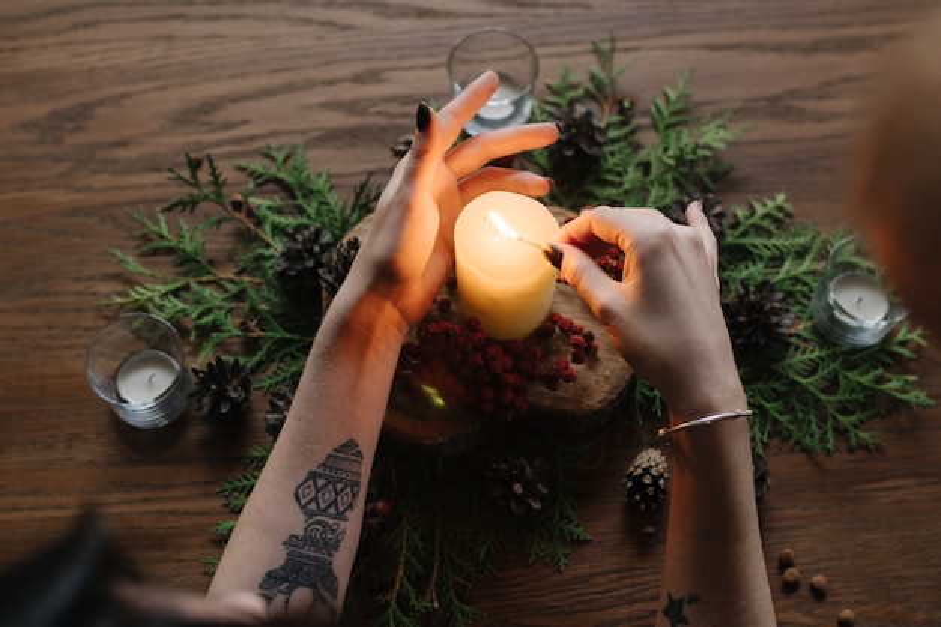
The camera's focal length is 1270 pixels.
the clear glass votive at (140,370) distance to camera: 36 inches
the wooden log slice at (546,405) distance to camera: 34 inches
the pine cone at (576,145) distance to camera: 37 inches
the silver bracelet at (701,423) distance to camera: 31 inches
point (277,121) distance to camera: 39 inches
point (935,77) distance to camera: 24 inches
